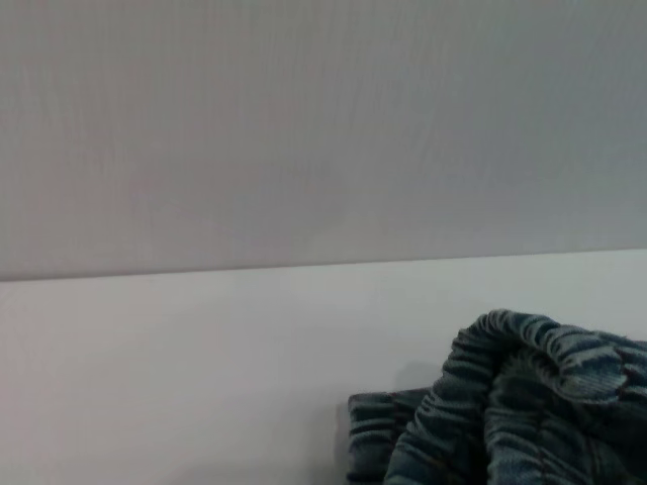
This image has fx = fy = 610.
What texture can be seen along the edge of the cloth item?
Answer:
Gathered, ruffled ridges
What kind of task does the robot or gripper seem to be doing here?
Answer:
Handling a garment, perhaps folding it
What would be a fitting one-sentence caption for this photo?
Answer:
A bunched-up piece of dark blue fabric lies on a white surface in front of a pale wall.
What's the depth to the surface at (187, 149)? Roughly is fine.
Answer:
About 0.30 m.
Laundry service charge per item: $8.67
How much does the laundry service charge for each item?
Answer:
$8.67
